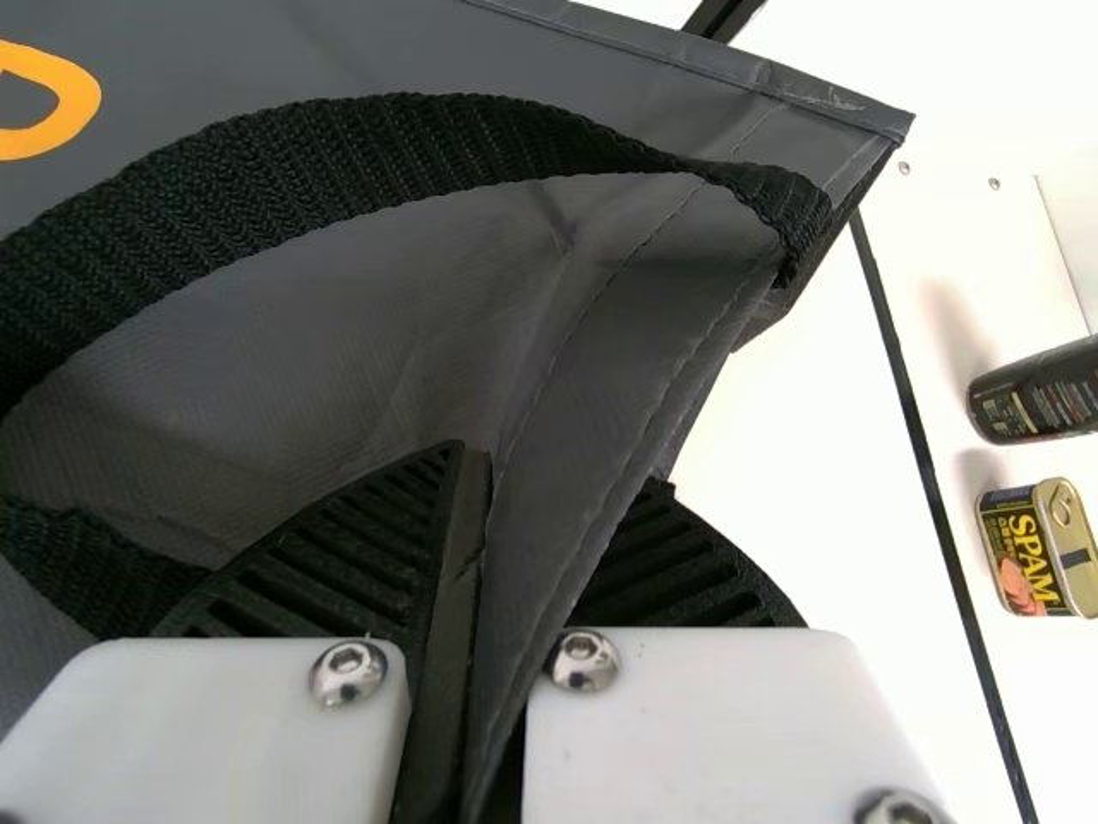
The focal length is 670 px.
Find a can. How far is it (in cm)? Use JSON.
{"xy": [1038, 541], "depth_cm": 47.7}
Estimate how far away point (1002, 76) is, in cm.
52.9
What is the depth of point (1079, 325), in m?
0.66
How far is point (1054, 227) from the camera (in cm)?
68.3
